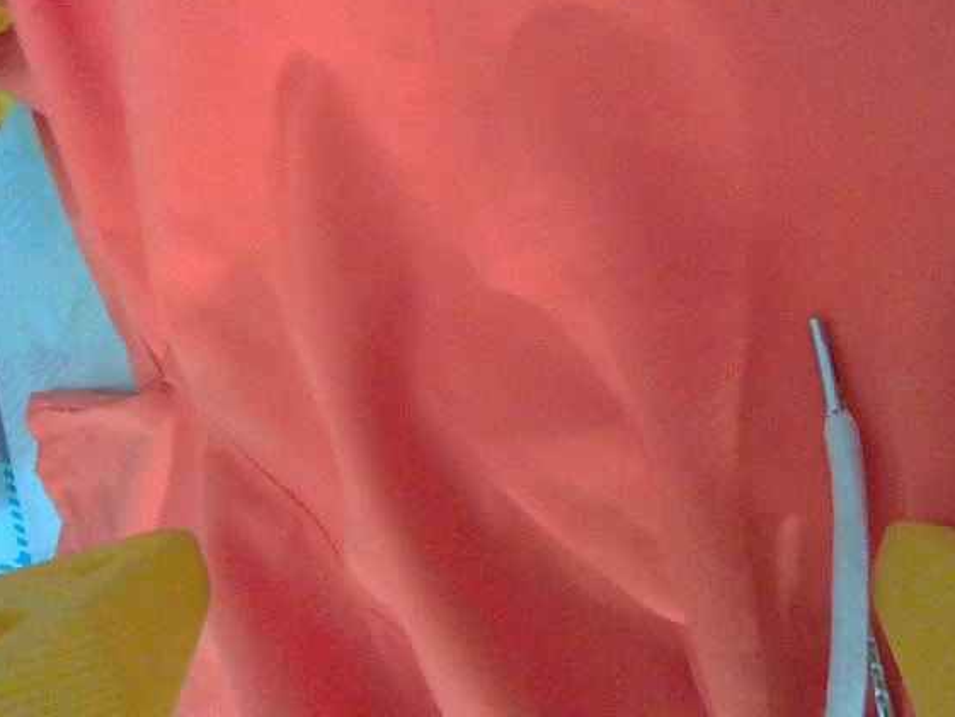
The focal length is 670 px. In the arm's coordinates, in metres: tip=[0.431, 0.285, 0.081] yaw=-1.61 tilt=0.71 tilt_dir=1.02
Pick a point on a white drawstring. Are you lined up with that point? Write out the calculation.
White drawstring: pixel (846, 496)
Spot straight below the gripper: (712, 442)
Offset right in the image ≈ 0.027 m
Offset up in the image ≈ -0.004 m
Image right, in the arm's axes = (cos(yaw), sin(yaw)) = (cos(-1.61), sin(-1.61)) = (-0.039, -0.999)
Image up, in the arm's axes = (-sin(yaw), cos(yaw)) = (0.999, -0.039)
Move = offset right · image right + offset up · image up = 0.027 · (-0.039, -0.999) + (-0.004) · (0.999, -0.039) = (-0.005, -0.027) m
Target = tip + move = (0.431, 0.285) + (-0.005, -0.027) = (0.426, 0.258) m
Length of the move = √((-0.005)² + (-0.027)²) = 0.027 m
Lined up (within 0.02 m)? 0.027 ≥ 0.02, so no
